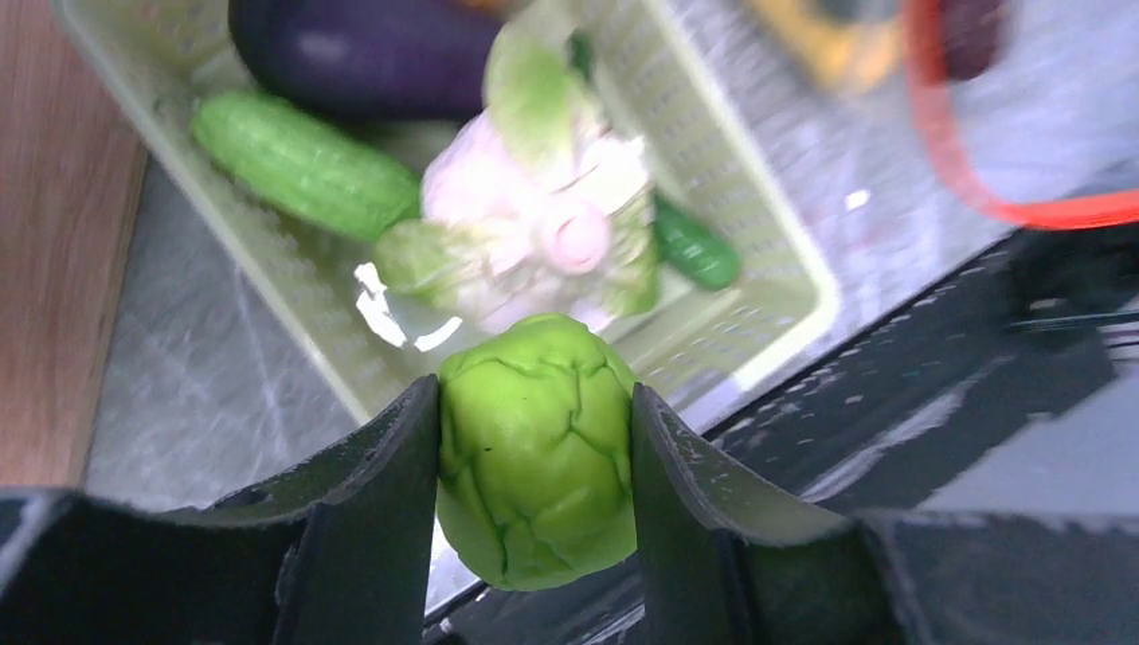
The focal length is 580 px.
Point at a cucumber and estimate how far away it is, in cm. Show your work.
Location: (319, 175)
Endpoints: (282, 209), (328, 124)
Size in the image = √((328 - 282)² + (209 - 124)²) = 97 px
Real size ≈ 4.4 cm
Distance = focal length × real size / size in the image = 580 × 4.4 / 97 = 26.3 cm
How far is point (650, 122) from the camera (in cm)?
31.1
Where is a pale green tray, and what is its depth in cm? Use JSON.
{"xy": [713, 341], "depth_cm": 30.9}
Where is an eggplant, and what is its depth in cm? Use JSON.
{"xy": [366, 59], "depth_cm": 25.1}
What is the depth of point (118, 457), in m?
0.305
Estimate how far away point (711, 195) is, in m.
0.305
